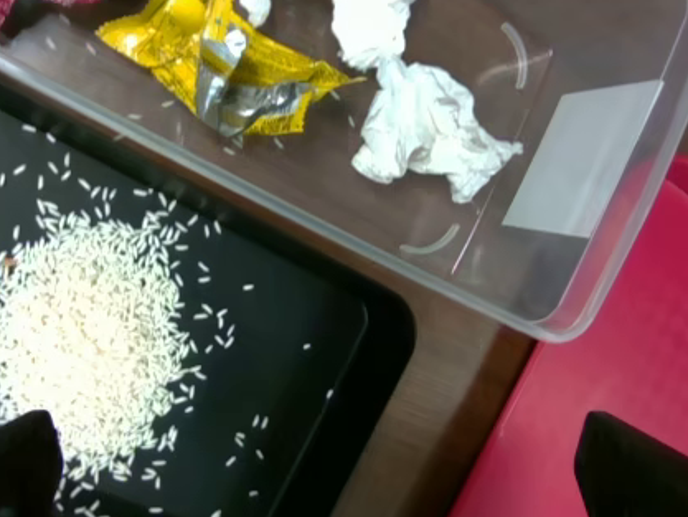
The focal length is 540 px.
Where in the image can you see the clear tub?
[604, 147]

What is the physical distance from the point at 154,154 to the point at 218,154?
0.106 ft

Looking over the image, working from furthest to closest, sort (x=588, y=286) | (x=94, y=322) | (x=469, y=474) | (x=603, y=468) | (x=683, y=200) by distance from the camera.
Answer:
(x=683, y=200), (x=469, y=474), (x=94, y=322), (x=588, y=286), (x=603, y=468)

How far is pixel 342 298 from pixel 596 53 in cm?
19.0

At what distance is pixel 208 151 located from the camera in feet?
0.865

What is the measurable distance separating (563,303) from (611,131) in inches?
3.64

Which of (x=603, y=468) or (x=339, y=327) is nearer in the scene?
(x=603, y=468)

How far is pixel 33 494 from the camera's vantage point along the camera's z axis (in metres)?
0.086

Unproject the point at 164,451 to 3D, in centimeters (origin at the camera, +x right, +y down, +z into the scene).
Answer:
(-9.2, 9.8, 27.1)

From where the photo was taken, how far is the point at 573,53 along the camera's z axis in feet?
0.999

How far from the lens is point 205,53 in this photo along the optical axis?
21.7cm

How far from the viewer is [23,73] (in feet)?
0.628

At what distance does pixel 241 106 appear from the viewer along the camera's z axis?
0.775 ft

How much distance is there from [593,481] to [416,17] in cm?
26.2

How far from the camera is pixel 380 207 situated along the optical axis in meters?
0.296

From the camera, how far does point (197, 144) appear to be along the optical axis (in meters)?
0.262

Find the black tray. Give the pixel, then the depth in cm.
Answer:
(339, 347), 29.6 cm

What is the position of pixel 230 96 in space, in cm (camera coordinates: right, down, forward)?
(-5.1, -7.2, 23.6)

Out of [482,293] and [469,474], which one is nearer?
[482,293]
